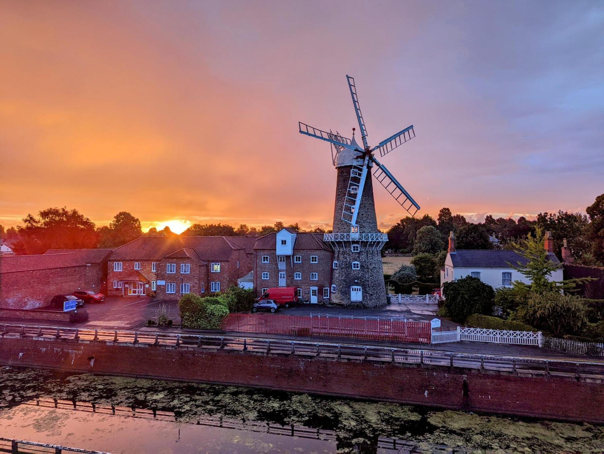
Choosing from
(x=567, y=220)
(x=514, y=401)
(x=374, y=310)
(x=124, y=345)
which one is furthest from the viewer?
(x=567, y=220)

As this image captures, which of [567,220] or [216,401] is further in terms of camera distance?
[567,220]

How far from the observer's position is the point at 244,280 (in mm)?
37000

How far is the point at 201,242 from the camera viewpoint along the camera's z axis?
3931 cm

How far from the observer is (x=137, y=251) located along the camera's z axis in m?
38.9

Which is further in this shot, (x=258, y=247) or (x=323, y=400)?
(x=258, y=247)

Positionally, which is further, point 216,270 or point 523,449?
point 216,270

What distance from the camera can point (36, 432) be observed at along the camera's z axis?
14.5m

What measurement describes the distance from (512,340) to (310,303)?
18447mm

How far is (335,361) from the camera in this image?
17.8 meters

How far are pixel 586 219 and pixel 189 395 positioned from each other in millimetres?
65963

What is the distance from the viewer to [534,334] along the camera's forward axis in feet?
66.9

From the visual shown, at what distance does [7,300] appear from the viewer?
2856 centimetres

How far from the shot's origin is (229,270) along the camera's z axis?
36625 millimetres

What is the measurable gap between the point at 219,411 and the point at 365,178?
24078 mm

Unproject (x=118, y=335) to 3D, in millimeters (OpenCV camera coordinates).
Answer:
(-12023, 7117, 21203)

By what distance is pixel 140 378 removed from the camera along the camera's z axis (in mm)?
20391

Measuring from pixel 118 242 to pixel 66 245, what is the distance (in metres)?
15.7

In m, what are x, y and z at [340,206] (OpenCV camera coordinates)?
(3.98, -2.11, 33.69)

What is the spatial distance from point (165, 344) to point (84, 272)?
22924mm

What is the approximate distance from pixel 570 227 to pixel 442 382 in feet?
157

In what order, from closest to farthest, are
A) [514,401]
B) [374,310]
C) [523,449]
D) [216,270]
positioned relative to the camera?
1. [523,449]
2. [514,401]
3. [374,310]
4. [216,270]

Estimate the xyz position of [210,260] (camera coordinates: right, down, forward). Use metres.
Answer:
(-10.24, 3.77, 36.34)
